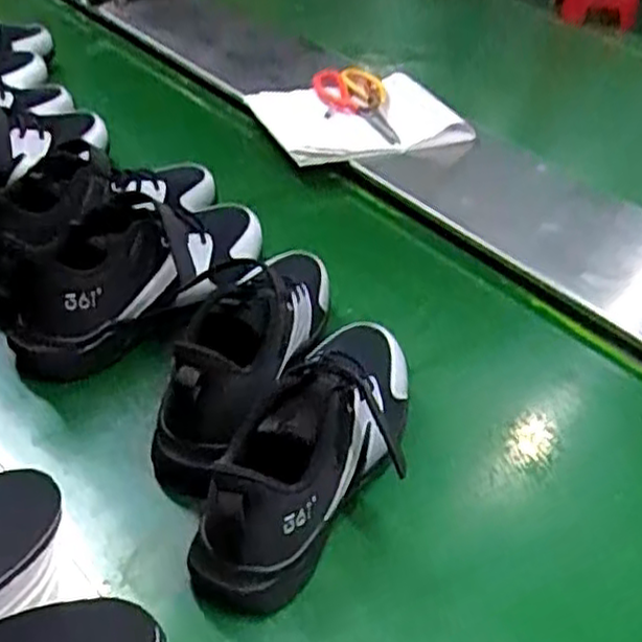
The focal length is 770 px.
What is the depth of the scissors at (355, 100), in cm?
101.6
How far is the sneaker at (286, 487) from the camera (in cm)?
58.3
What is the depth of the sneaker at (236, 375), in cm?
63.8
